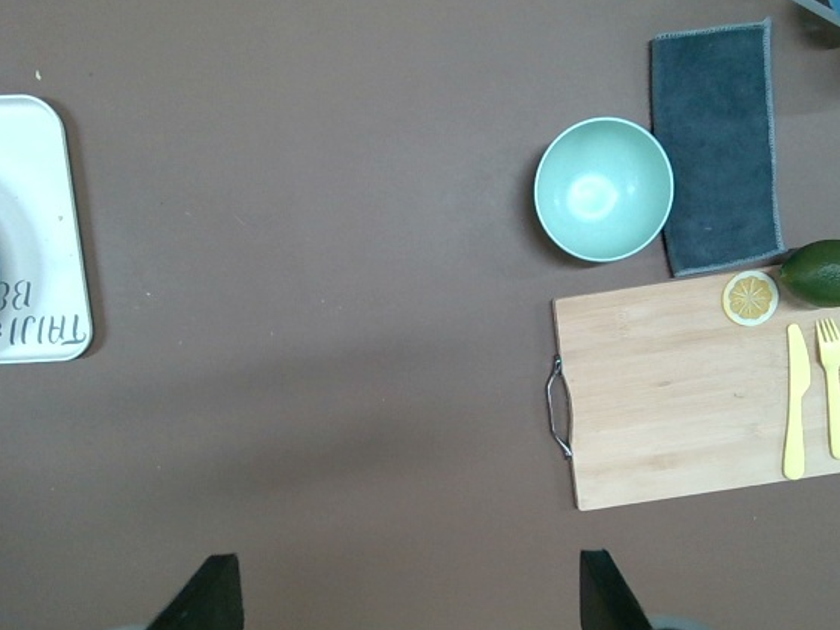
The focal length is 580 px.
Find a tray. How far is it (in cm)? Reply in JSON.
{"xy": [21, 183], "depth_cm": 57.9}
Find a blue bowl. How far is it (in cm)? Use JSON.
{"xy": [603, 185], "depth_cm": 58.5}
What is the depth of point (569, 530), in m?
0.644
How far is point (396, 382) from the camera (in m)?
0.619
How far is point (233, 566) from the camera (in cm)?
14.4
